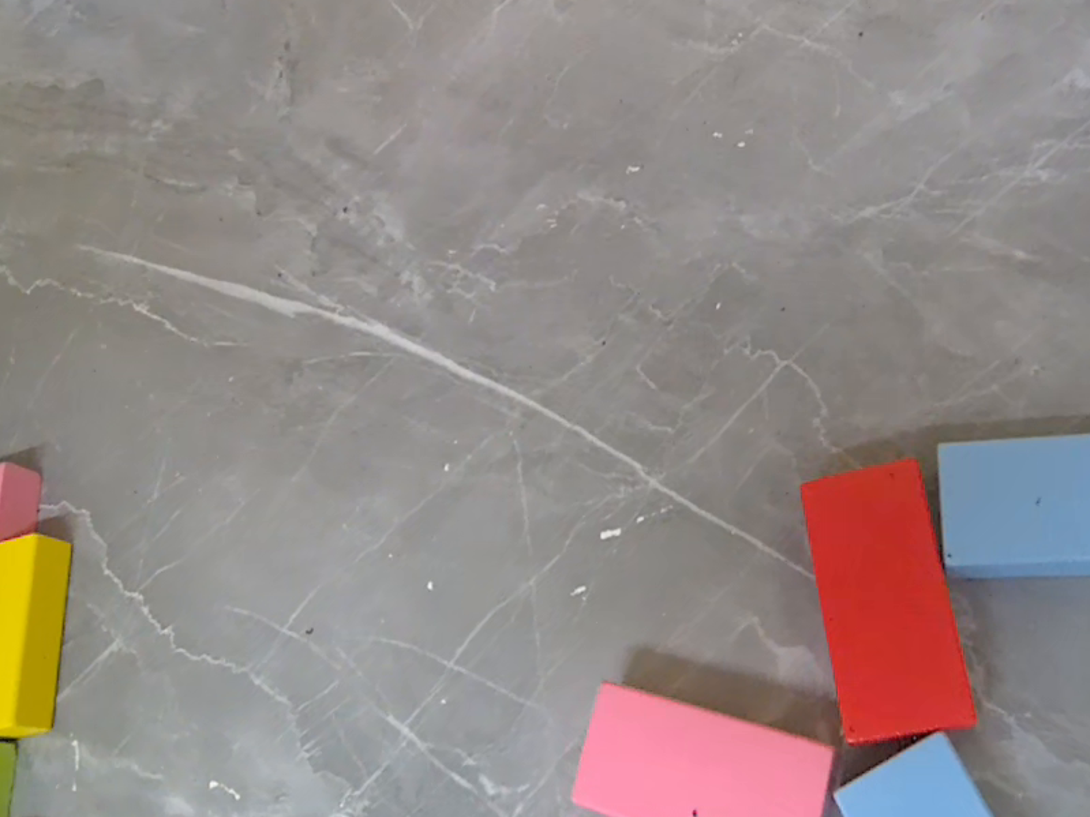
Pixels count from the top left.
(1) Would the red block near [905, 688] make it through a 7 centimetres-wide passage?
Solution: yep
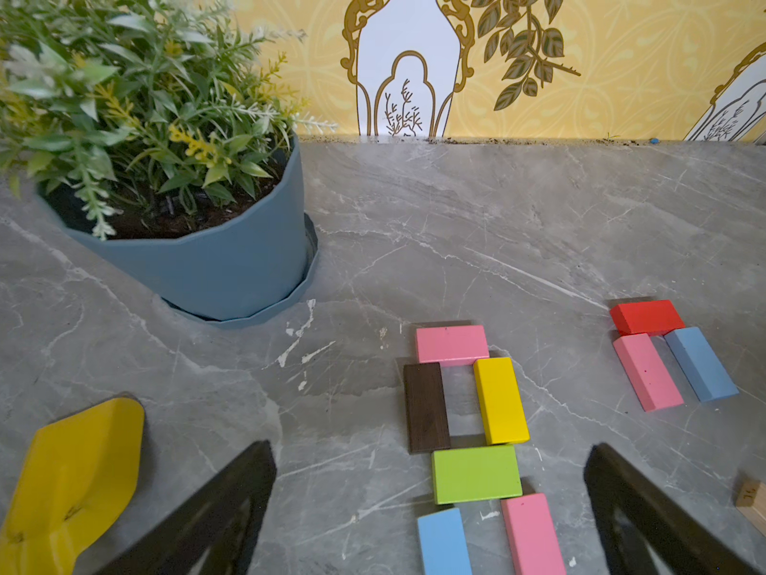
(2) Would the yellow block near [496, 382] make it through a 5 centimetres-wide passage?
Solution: yep
